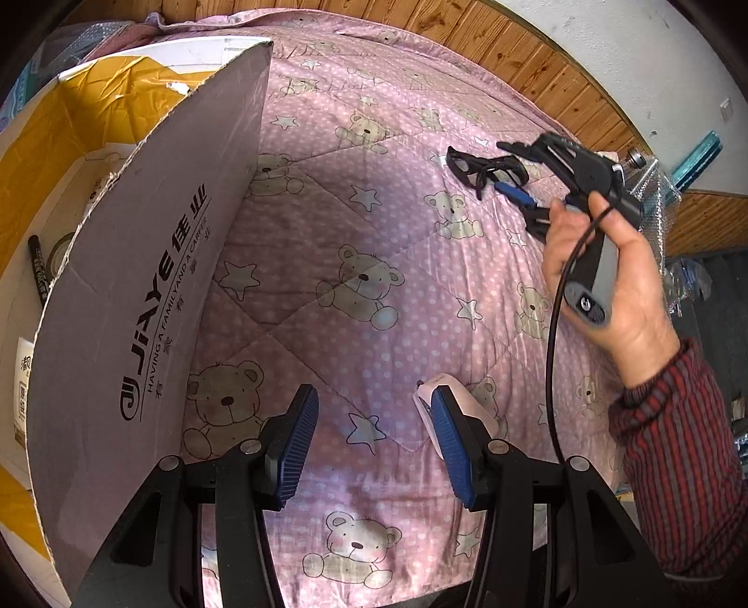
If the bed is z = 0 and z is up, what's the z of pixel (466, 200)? 0.0 cm
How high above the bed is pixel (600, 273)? 10.3 cm
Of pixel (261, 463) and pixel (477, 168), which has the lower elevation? pixel (477, 168)
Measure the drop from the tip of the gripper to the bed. 5.0 cm
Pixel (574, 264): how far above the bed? 8.6 cm
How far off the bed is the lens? 17.8 cm
